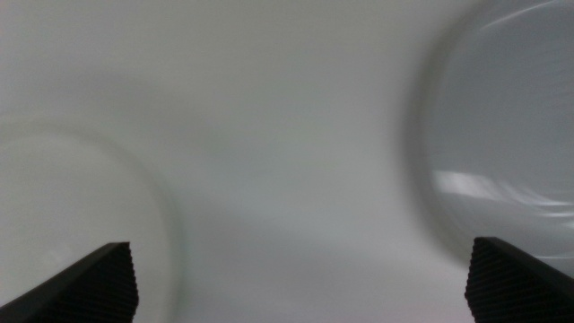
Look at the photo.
- the grey bowl located at (511, 152) left-right relation to gripper: Right.
- end effector to the grey bowl located at (511, 152) axial: 147 mm.
- distance, fingertips to the white bowl located at (73, 197): 197 mm.
